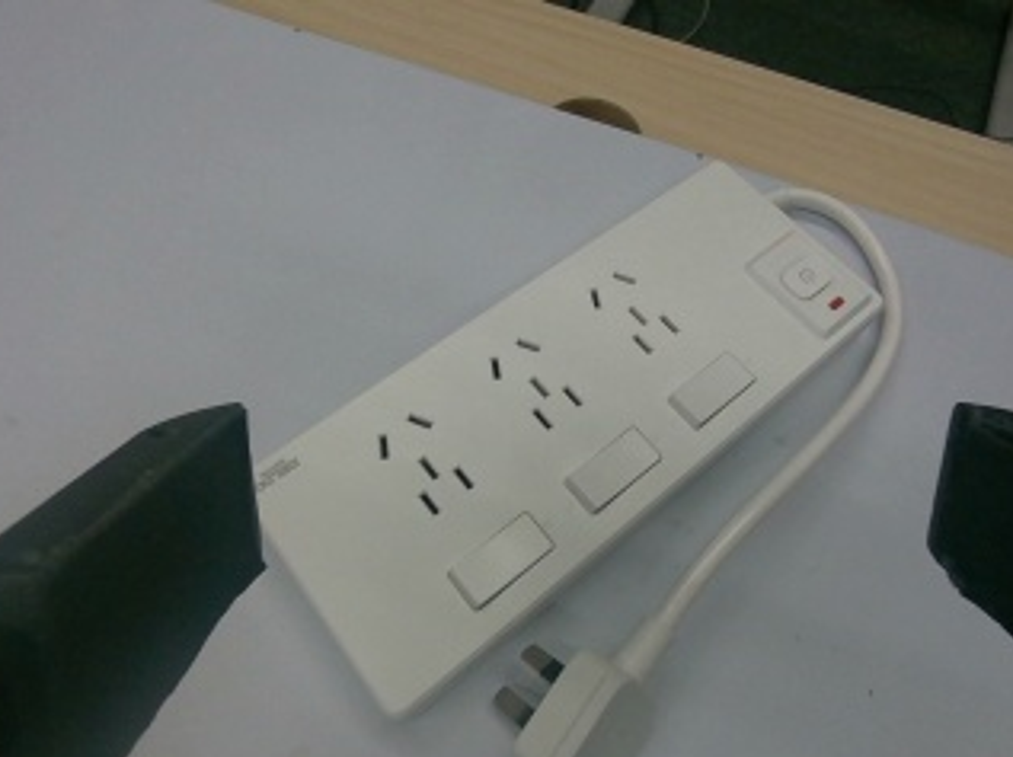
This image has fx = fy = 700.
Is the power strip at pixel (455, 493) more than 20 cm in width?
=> No
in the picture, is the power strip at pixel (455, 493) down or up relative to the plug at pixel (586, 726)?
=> up
